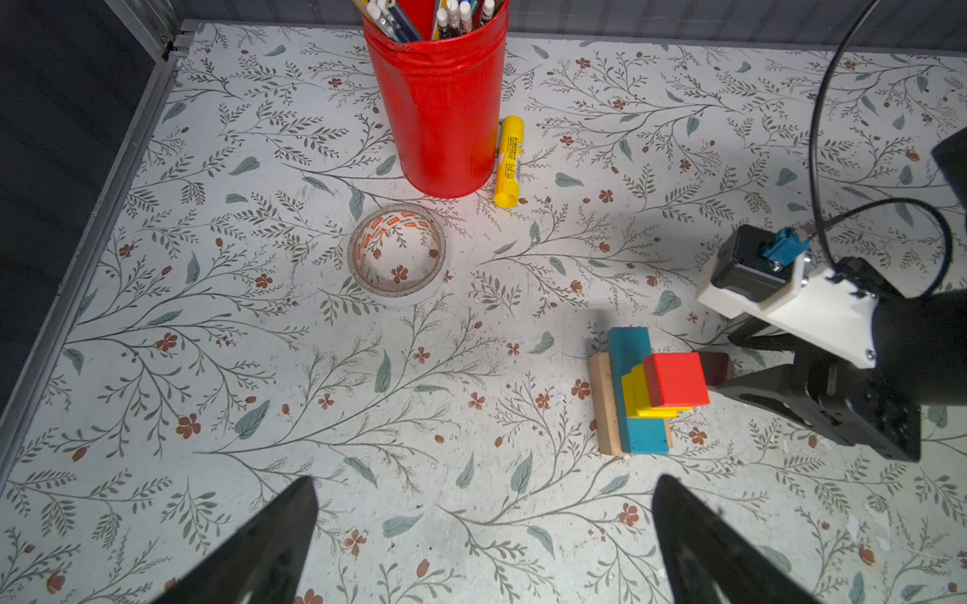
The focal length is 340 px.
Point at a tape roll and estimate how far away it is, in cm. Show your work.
Pixel: (398, 244)
Endpoints: (386, 207), (408, 305)
Size in pixels = √((408 − 386)² + (305 − 207)²) = 100 px
Real size ≈ 9.5 cm
Depth = focal length × real size / size in pixels = 340 × 9.5 / 100 = 32.3 cm
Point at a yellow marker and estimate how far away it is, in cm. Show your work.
Pixel: (511, 135)
Endpoints: (505, 208), (513, 115)
Size in pixels = √((513 − 505)² + (208 − 115)²) = 93 px
Real size ≈ 10.0 cm
Depth = focal length × real size / size in pixels = 340 × 10.0 / 93 = 36.6 cm
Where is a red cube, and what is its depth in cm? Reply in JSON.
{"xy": [673, 370], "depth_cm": 21.3}
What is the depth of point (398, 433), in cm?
28.5
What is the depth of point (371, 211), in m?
0.36
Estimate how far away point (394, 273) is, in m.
0.33
